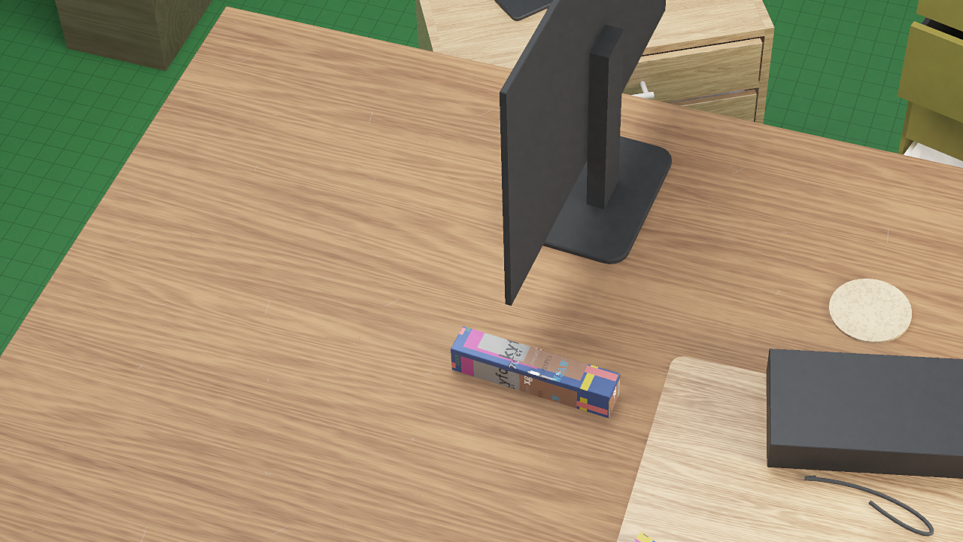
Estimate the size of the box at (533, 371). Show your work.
True size ≈ 21.2 cm
Endpoints: (452, 346), (618, 397)
Size in the image = √((618 − 452)² + (397 − 346)²) = 174 px
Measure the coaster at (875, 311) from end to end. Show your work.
True size ≈ 10.3 cm
Endpoints: (829, 311), (911, 311)
Size in the image = 911 − 829 = 82 px
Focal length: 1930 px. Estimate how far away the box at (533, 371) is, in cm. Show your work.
Depth = focal length × true size / size in the image = 1930 × 21.2 / 174 = 235.1 cm
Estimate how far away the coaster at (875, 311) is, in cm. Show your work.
Depth = focal length × true size / size in the image = 1930 × 10.3 / 82 = 242.4 cm
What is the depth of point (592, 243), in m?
2.507
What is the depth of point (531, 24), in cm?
303.0
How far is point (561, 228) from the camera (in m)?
2.526
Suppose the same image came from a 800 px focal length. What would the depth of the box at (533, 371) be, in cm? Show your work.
Depth = focal length × true size / size in the image = 800 × 21.2 / 174 = 97.5 cm
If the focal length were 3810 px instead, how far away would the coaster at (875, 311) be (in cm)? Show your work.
Depth = focal length × true size / size in the image = 3810 × 10.3 / 82 = 478.6 cm
